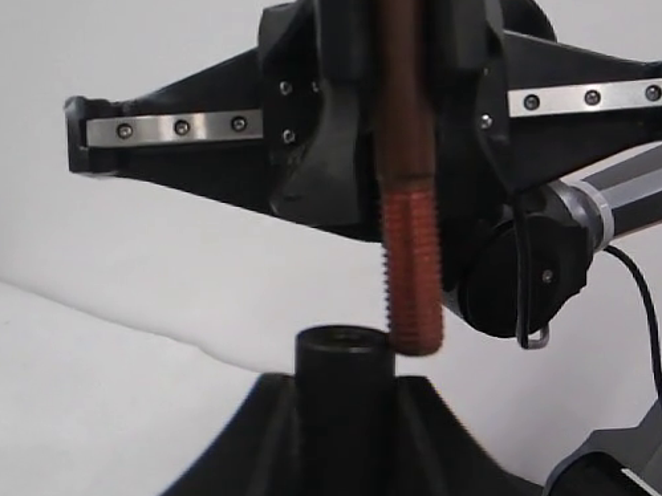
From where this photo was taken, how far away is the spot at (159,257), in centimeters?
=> 75.2 cm
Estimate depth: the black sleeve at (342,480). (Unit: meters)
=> 0.104 m
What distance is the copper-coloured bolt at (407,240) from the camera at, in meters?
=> 0.104 m
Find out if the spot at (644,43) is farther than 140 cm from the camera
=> no
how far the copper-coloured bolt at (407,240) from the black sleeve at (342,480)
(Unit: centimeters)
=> 3.9 cm
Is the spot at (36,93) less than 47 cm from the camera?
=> no
